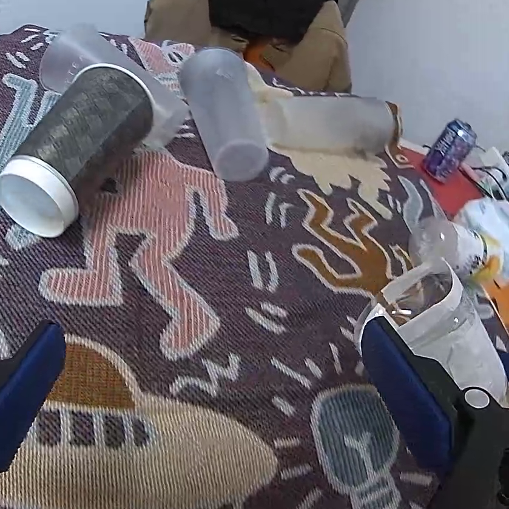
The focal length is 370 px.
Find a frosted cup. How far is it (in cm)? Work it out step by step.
Location: (213, 79)
Opposite edges: (194, 123), (256, 106)
Size in the image = √((256 - 194)² + (123 - 106)²) = 64 px
Real size ≈ 6.8 cm
Depth = focal length × real size / size in the image = 370 × 6.8 / 64 = 39.3 cm
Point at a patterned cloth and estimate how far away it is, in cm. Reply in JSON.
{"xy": [213, 457], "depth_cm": 18.8}
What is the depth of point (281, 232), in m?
0.347
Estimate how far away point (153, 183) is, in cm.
33.5
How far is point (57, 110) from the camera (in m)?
0.253
